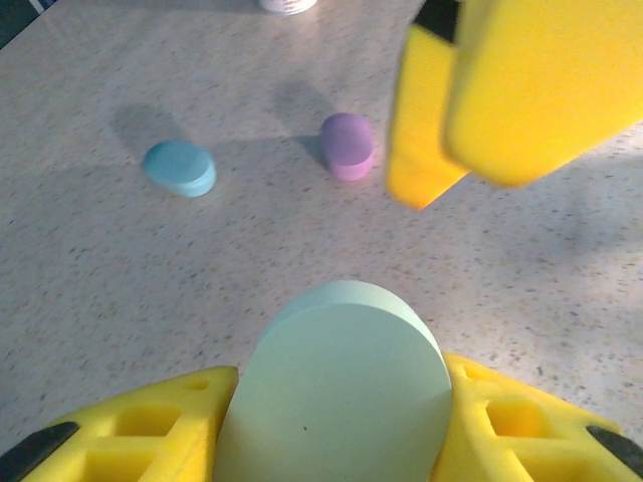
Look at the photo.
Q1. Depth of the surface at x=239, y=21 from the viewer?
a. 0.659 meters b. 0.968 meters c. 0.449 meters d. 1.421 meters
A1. c

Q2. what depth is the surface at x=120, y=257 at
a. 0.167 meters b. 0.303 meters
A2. b

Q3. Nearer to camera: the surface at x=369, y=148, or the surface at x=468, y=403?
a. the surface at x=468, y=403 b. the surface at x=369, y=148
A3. a

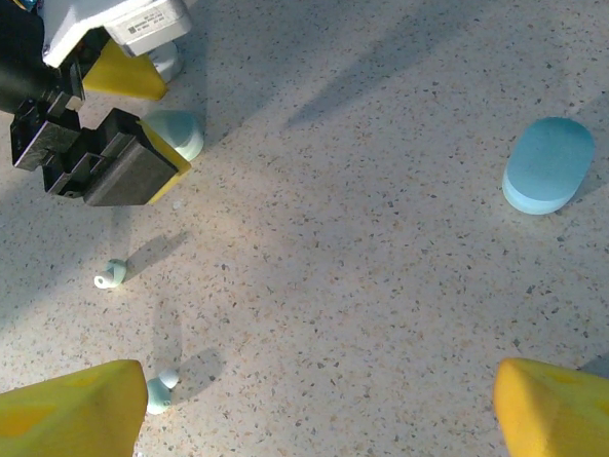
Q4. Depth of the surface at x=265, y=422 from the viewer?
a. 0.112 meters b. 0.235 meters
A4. b

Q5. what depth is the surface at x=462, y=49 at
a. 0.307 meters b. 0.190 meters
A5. a

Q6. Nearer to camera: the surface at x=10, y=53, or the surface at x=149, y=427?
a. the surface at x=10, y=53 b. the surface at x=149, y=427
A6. a

